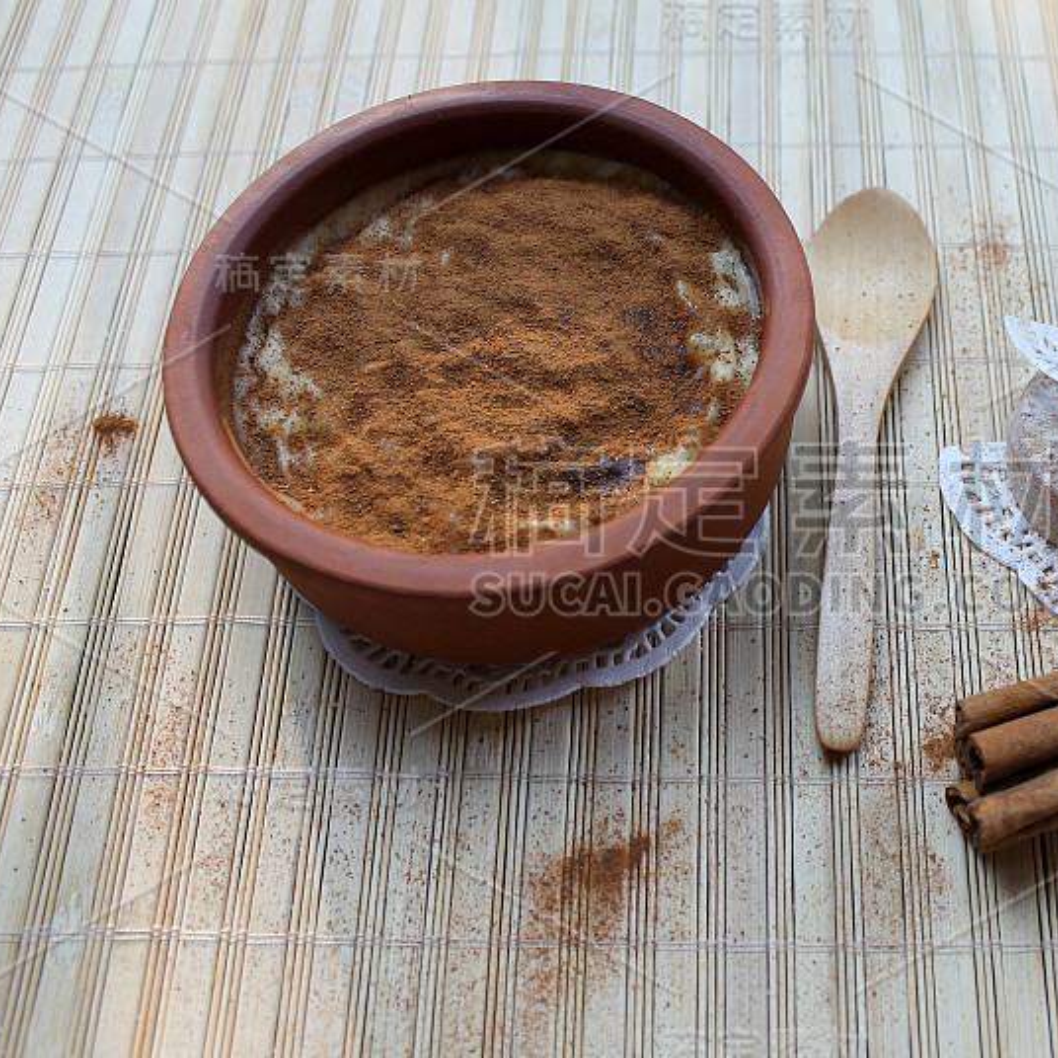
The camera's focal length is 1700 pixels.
Query: Give an estimate of the overall length of the wooden spoon. Give it in inches. Number only.
Result: 4.9
Query: Along the viewing direction, how far away is the wooden spoon in inches? Number only.
Result: 14.6
